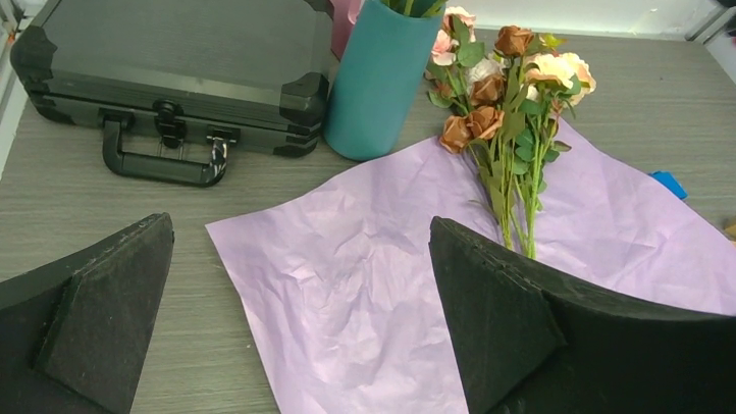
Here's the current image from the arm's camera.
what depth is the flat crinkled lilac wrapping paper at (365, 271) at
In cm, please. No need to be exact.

~47 centimetres

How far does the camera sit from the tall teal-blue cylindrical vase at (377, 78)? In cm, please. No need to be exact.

~44 centimetres

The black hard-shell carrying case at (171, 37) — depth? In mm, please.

~485 millimetres

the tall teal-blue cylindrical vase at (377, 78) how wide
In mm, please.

~87 millimetres

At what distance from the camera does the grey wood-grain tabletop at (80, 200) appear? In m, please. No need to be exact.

~0.48 metres

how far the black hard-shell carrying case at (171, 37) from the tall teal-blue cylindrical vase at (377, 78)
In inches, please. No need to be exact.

~9 inches

